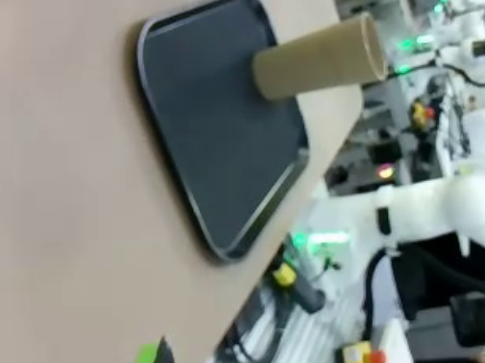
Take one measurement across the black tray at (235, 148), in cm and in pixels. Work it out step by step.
True size ≈ 25.9 cm
Edge pixels: (189, 11), (263, 225)
Size in pixels = √((263 - 189)² + (225 - 11)²) = 226 px
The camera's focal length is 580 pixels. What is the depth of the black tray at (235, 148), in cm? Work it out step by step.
Depth = focal length · true size / size in pixels = 580 · 25.9 / 226 = 66.5 cm
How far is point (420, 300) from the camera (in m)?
2.64
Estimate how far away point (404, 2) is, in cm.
226.1
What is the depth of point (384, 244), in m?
1.11
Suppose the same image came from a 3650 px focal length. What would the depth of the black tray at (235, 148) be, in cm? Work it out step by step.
Depth = focal length · true size / size in pixels = 3650 · 25.9 / 226 = 418.3 cm
